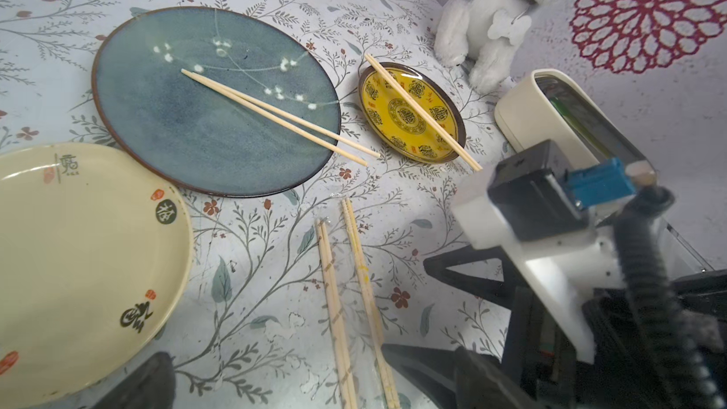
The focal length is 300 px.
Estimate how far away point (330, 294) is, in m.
0.23
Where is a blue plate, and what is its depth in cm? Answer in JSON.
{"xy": [206, 143], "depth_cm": 24.7}
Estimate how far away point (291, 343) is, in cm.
20.8
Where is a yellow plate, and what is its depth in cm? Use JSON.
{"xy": [56, 233], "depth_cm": 18.8}
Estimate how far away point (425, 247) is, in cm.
28.7
